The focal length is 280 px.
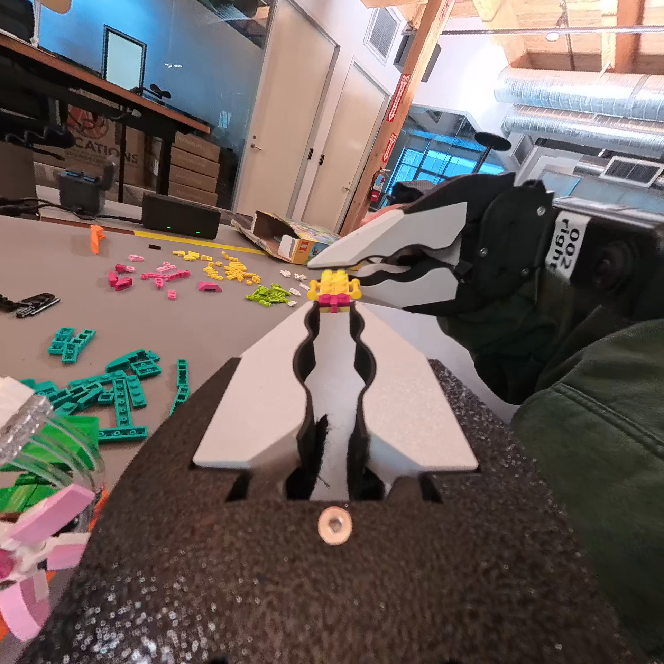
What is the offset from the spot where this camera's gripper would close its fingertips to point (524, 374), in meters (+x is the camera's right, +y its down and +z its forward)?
(0.221, 0.064, 0.168)

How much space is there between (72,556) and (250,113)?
4.498m

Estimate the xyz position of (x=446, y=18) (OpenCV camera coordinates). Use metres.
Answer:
(1.202, -3.291, 2.921)

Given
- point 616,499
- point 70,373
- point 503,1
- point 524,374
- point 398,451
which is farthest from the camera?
point 503,1

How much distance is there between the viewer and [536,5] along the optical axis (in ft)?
10.696

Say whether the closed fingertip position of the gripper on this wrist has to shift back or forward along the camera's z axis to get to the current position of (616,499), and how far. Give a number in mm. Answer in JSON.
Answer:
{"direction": "back", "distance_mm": 19}

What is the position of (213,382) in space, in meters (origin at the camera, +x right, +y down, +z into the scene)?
(-0.036, 0.015, 0.085)

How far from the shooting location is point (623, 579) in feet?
0.382

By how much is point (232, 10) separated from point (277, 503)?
4.518 m

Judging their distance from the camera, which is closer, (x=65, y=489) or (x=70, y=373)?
(x=65, y=489)

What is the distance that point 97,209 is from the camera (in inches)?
17.64

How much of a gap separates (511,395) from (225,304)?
386 mm

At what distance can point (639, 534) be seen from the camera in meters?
0.120

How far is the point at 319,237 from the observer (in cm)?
69.9

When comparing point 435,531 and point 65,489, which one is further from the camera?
point 65,489

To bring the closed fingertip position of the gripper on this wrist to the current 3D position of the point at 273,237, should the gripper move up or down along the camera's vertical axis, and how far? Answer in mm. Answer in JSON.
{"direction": "up", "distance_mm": 236}

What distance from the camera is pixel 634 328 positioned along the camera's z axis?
196 mm

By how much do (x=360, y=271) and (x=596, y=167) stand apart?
6.895m

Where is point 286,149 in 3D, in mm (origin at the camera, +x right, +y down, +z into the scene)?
(-662, -2654, 4052)

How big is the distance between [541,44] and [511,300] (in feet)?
19.127

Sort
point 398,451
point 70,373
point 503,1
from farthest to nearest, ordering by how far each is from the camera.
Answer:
1. point 503,1
2. point 70,373
3. point 398,451

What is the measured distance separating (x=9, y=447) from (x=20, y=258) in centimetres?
33.6

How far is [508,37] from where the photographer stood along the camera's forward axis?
3586mm

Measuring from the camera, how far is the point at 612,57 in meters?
3.102

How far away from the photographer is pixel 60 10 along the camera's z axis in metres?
1.033

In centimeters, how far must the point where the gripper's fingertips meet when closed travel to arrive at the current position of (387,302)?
5.1

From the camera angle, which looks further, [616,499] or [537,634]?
[616,499]
